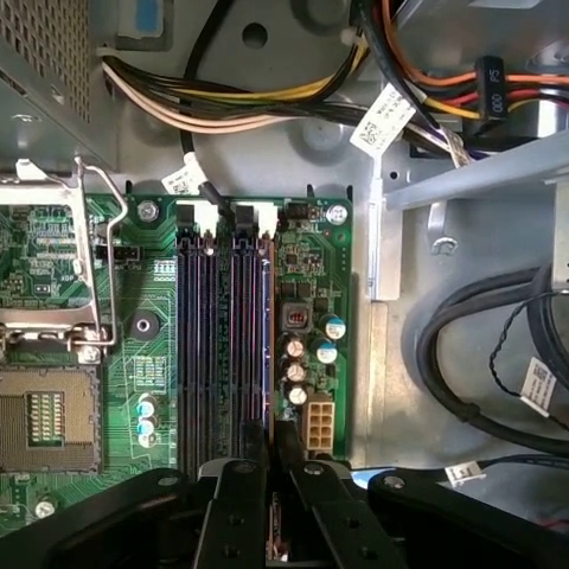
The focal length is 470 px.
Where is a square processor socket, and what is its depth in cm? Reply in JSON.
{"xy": [48, 429], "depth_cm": 18.0}
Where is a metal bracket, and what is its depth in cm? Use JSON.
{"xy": [78, 328], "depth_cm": 17.3}
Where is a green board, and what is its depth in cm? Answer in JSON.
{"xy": [24, 245], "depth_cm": 17.5}
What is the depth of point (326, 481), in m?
0.11
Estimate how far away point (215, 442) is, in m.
0.17
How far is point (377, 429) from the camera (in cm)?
20.1
